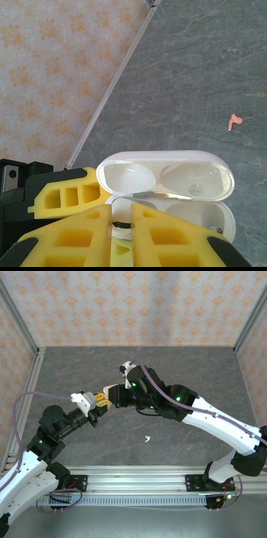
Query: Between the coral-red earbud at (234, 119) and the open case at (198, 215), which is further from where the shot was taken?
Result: the coral-red earbud
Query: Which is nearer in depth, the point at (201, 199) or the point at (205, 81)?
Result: the point at (201, 199)
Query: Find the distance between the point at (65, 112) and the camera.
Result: 26.1 inches
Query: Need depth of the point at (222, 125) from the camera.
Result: 17.2 inches
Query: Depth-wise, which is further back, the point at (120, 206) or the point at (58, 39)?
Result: the point at (58, 39)
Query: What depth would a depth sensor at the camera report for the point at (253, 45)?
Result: 18.3 inches
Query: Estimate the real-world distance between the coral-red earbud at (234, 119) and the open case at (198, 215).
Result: 14.3 inches
